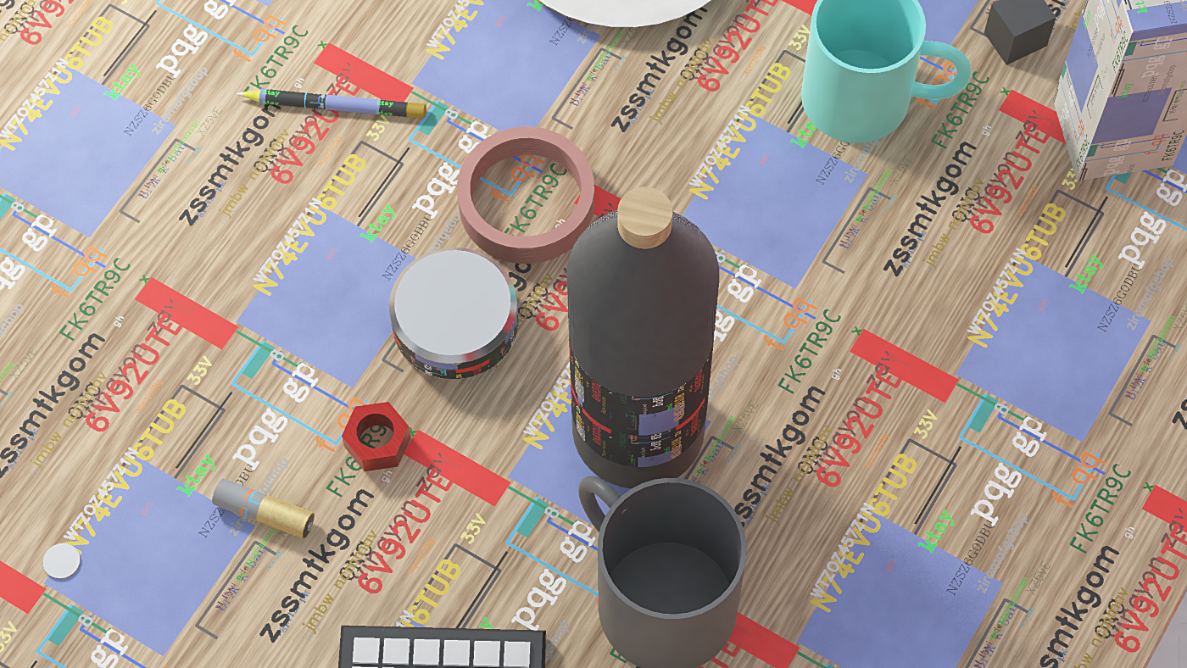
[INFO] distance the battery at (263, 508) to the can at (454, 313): 0.2 meters.
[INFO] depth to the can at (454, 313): 1.6 meters.
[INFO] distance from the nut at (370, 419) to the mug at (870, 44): 0.4 meters.
